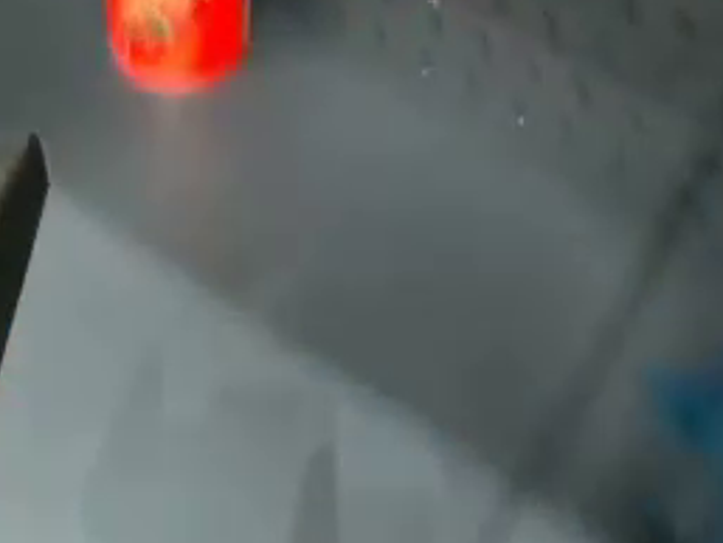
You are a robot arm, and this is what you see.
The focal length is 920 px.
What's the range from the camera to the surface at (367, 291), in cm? The camera is 38.4 cm from the surface at (367, 291).
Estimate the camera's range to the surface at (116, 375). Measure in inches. Maybe 13.5 in.
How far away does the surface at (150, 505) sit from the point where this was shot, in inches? I'd estimate 12.6 in.
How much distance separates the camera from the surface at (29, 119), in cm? The surface at (29, 119) sits about 40.1 cm away.
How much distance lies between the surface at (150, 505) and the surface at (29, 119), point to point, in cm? It comes to 18.3 cm.
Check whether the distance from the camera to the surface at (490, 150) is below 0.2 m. No
